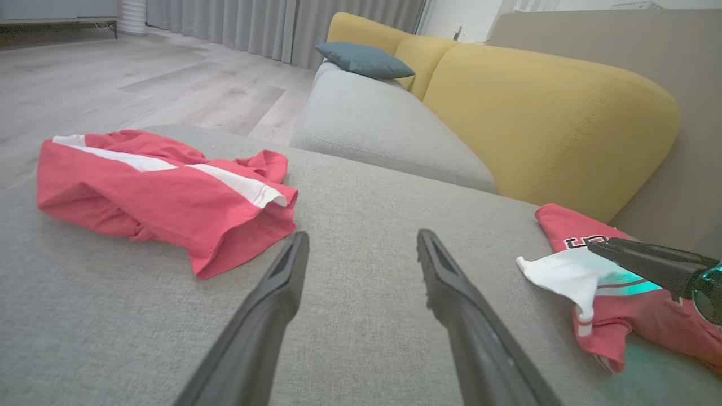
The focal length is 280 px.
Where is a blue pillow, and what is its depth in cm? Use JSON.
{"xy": [362, 60], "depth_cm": 156.4}
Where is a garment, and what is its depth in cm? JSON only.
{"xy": [128, 184], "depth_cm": 19.1}
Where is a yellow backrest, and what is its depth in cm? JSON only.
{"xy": [565, 122], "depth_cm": 62.9}
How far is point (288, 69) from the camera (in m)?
2.995
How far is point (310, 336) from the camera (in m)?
0.196
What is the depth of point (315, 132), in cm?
65.4
